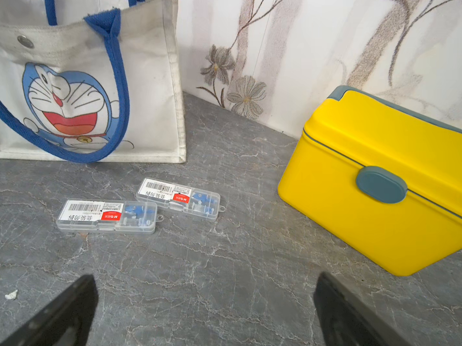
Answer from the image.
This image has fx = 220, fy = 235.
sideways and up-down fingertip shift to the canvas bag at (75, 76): 0.143 metres to the left and 0.061 metres up
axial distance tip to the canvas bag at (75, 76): 0.195 metres
